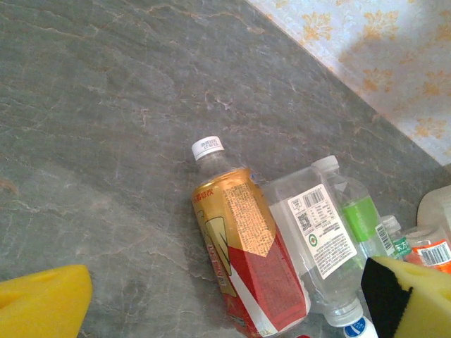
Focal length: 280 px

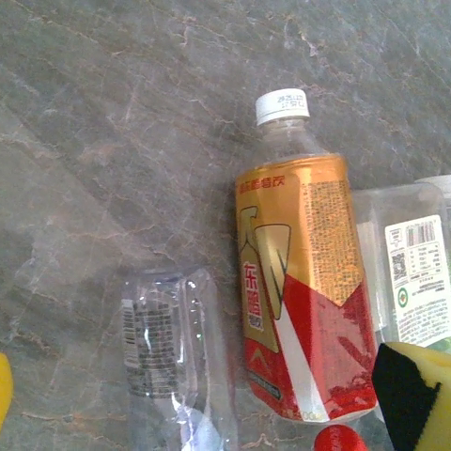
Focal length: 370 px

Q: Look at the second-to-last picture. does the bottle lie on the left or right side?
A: right
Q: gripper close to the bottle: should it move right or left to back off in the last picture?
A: left
